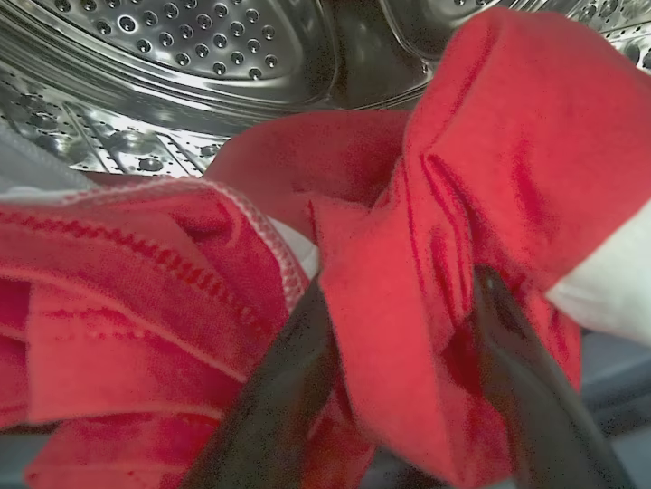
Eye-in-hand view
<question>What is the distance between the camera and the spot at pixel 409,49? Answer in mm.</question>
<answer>Around 309 millimeters</answer>
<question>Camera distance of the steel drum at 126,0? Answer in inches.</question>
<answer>Around 12.3 inches</answer>
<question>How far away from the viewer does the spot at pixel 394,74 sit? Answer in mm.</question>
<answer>Around 329 millimeters</answer>
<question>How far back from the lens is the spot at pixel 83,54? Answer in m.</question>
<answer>Around 0.334 meters</answer>
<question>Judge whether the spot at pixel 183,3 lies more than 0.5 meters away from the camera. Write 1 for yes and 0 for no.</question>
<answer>0</answer>
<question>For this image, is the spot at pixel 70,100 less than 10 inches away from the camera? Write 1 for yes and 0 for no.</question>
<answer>0</answer>
